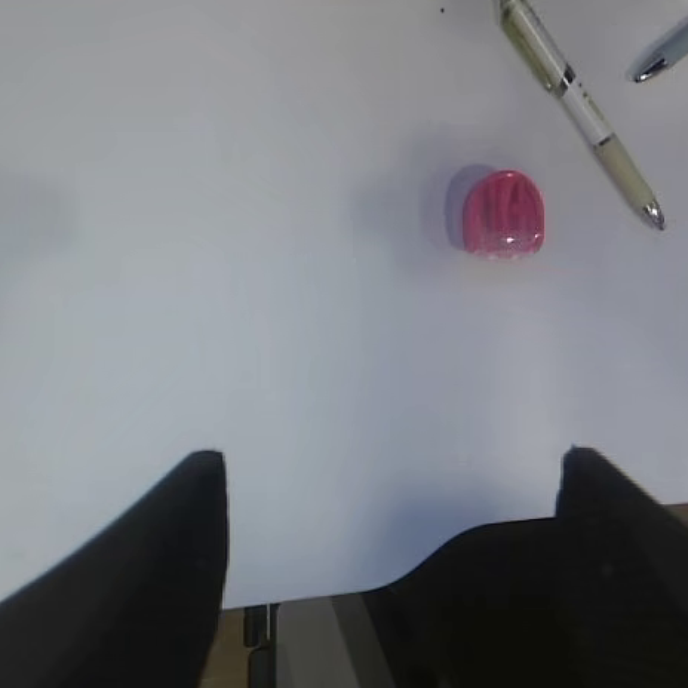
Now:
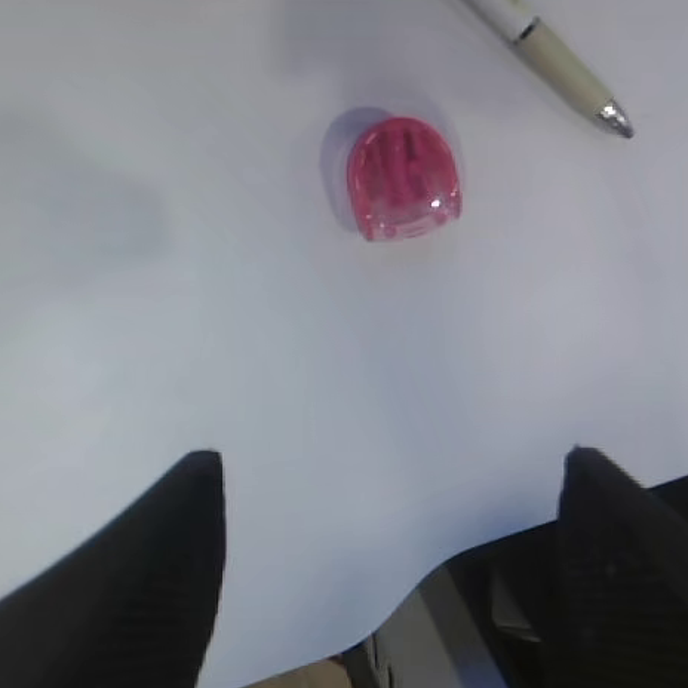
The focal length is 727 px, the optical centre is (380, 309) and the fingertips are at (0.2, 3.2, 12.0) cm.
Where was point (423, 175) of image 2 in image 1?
[520, 215]
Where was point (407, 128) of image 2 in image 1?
[517, 180]
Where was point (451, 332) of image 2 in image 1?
[510, 341]
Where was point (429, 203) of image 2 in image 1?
[520, 235]
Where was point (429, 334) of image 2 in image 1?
[494, 337]
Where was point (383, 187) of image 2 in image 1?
[489, 217]
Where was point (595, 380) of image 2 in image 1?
[609, 402]
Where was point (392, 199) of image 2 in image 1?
[494, 227]
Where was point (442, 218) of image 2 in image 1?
[525, 251]
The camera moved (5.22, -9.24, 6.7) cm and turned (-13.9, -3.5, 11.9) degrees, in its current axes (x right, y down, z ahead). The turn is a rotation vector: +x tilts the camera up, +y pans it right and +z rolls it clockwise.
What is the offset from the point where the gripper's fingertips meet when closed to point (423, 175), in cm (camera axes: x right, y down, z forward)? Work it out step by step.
Match in image 1: (520, 215)
Lens distortion: small
With the camera's turn undone = (520, 215) rotated by (13.9, 3.5, -11.9) degrees = (534, -10)
Parallax in y = -10 − 175 = -185 px
Pixels from centre = -10 − 309 = -319 px
Depth = (focal length × move down − pixels from centre × move ahead) ÷ parallax = (727 × (-9.24) − (-319) × 6.7) ÷ (-185) = (-6717.48 − (-2137.3)) ÷ (-185) = -4580.18 ÷ (-185) = 24.8 cm
Right of the camera = (x − centre x) × depth ÷ focal length = (423 − 380) × 24.8 ÷ 727 = 1.5 cm
Down from the camera = (y − centre y) × depth ÷ focal length = (175 − 309) × 24.8 ÷ 727 = -4.6 cm
From the fingertips = (right, down, depth) − fingertips = (1.5, -4.6, 24.8) − (0.2, 3.2, 12.0) = (1.3, -7.8, 12.8) cm
Would the fingertips close on that exact spot? no
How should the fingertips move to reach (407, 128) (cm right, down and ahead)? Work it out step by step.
Match in image 1: (517, 180)
Lens distortion: small
With the camera's turn undone = (517, 180) rotated by (13.9, 3.5, -11.9) degrees = (525, -50)
Parallax in y = -50 − 128 = -178 px
Pixels from centre = -50 − 309 = -359 px
Depth = (focal length × move down − pixels from centre × move ahead) ÷ parallax = (727 × (-9.24) − (-359) × 6.7) ÷ (-178) = (-6717.48 − (-2405.3)) ÷ (-178) = -4312.18 ÷ (-178) = 24.2 cm
Right of the camera = (x − centre x) × depth ÷ focal length = (407 − 380) × 24.2 ÷ 727 = 0.9 cm
Down from the camera = (y − centre y) × depth ÷ focal length = (128 − 309) × 24.2 ÷ 727 = -6.0 cm
From the fingertips = (right, down, depth) − fingertips = (0.9, -6.0, 24.2) − (0.2, 3.2, 12.0) = (0.7, -9.2, 12.2) cm
Would the fingertips close on that exact spot? no
